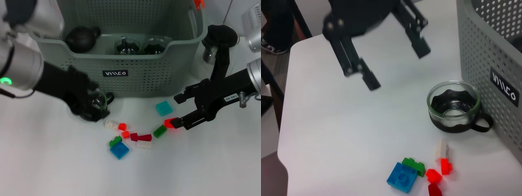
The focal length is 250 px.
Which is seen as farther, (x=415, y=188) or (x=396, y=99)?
(x=396, y=99)

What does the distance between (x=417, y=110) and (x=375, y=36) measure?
29.3cm

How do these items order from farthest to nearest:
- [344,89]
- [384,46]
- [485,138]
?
[384,46] > [344,89] > [485,138]

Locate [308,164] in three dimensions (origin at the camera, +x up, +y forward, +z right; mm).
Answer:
(-105, 401, -138)

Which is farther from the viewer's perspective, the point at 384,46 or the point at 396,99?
the point at 384,46

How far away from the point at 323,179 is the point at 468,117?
0.761ft

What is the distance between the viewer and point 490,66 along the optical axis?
297 mm

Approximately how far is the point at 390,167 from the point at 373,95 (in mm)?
163

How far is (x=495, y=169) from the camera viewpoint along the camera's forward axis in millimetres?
322

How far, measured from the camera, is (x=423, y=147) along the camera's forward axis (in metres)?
0.370

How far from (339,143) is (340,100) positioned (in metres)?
0.106

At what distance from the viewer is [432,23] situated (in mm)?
617

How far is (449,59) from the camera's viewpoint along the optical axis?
502mm

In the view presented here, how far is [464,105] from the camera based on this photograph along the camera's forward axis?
392mm

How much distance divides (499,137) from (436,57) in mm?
226

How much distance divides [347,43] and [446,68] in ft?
0.879

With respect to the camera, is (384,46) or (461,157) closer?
(461,157)

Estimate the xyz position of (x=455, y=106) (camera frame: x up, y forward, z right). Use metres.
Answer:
(-0.012, 0.403, 0.101)

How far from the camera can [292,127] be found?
47.0 centimetres

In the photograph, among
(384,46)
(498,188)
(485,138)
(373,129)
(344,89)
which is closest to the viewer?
(498,188)

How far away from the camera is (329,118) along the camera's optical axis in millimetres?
464

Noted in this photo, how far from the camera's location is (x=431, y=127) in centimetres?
39.2

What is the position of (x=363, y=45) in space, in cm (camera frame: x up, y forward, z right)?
(13.5, 62.0, -7.5)
